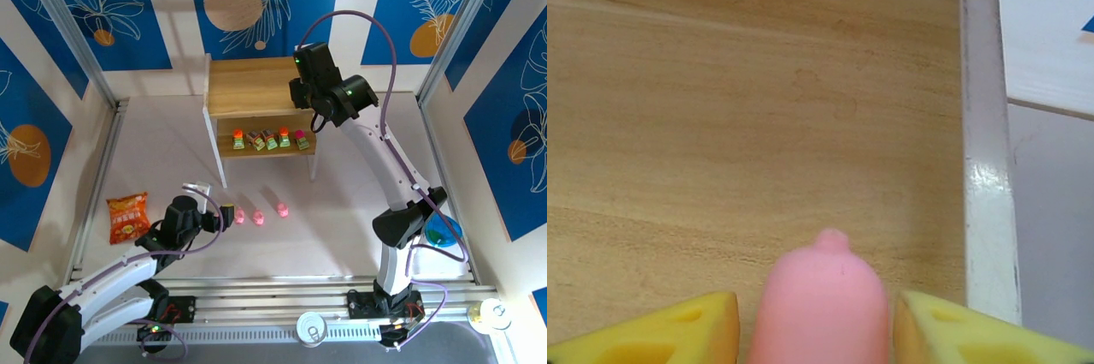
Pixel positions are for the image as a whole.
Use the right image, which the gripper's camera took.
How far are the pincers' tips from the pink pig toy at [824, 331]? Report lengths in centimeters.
0.7 cm
